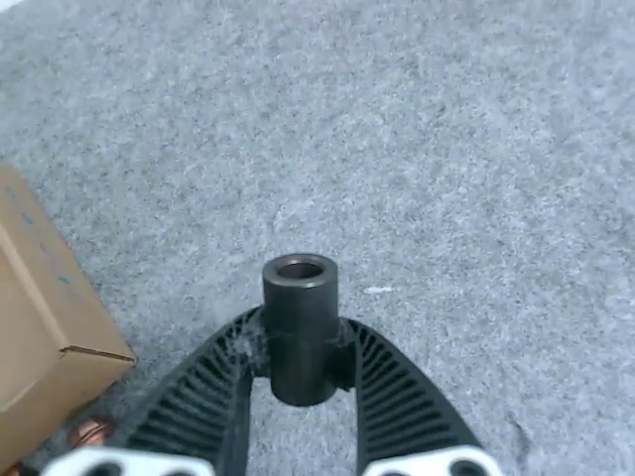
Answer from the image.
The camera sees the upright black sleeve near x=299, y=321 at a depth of 107 mm.
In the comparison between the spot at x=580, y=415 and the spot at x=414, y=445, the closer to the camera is the spot at x=414, y=445.
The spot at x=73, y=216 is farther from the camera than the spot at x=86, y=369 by 66 mm.
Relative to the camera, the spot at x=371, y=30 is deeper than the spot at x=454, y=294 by 66 mm.
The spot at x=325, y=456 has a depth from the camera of 195 mm.
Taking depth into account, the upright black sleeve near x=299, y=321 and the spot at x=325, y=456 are 115 mm apart.
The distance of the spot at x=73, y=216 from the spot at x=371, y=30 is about 210 mm.
